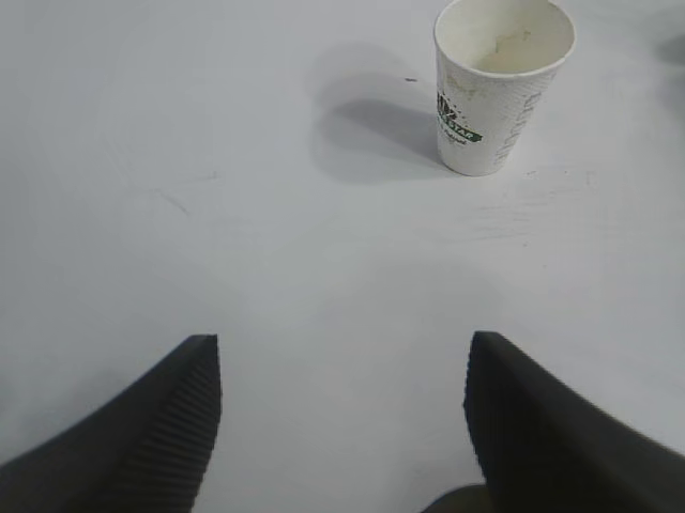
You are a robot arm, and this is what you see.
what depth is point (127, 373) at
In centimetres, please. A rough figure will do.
I'd say 37 centimetres.
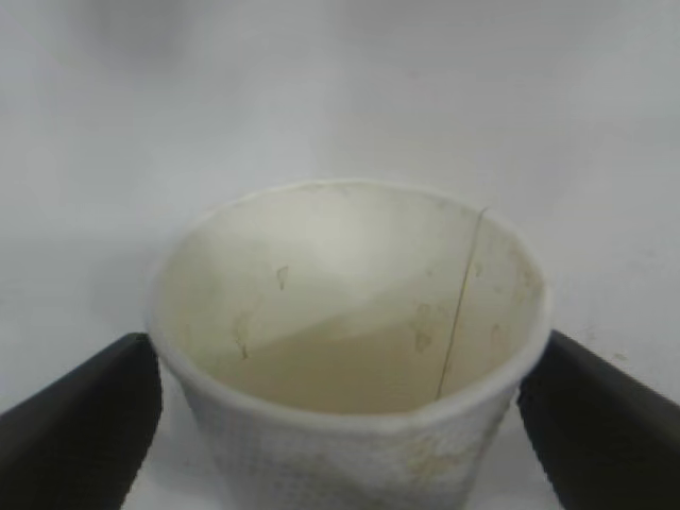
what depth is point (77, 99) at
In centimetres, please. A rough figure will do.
I'd say 16 centimetres.
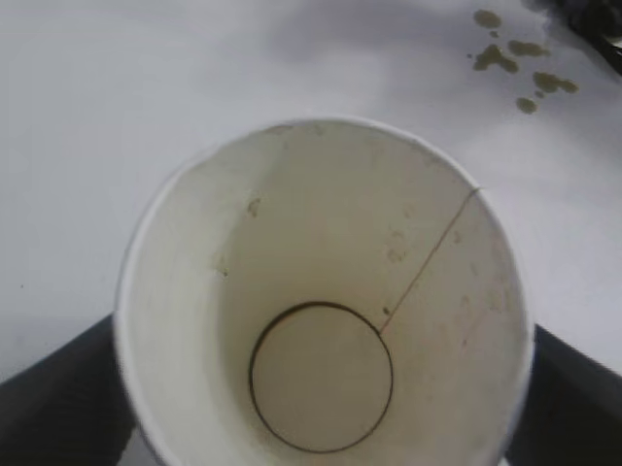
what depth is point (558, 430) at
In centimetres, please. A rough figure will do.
I'd say 8 centimetres.
